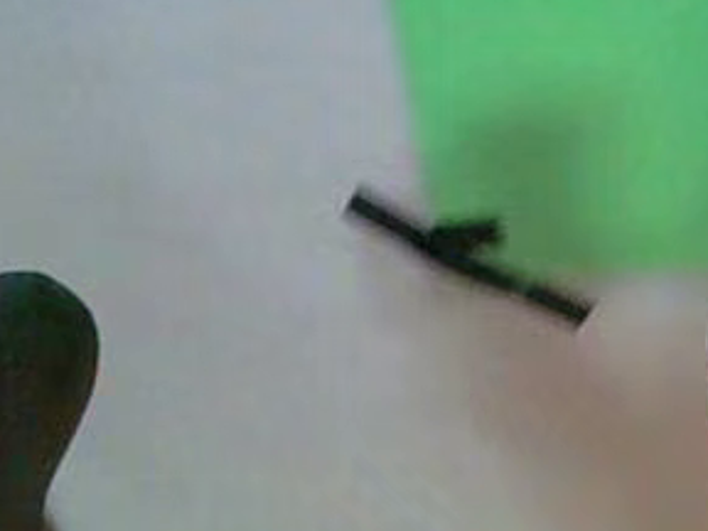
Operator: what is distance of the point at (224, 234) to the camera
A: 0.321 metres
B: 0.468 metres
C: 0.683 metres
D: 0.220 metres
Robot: B
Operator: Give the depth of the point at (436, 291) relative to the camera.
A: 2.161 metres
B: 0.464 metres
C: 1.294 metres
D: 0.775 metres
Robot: B
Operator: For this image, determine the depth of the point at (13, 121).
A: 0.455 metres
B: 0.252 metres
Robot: A
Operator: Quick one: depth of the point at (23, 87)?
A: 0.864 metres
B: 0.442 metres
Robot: B
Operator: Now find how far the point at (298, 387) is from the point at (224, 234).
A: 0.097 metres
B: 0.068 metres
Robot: A
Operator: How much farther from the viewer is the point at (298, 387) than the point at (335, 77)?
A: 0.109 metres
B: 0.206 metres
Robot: A
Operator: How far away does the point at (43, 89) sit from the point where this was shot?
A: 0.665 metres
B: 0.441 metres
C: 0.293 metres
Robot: B
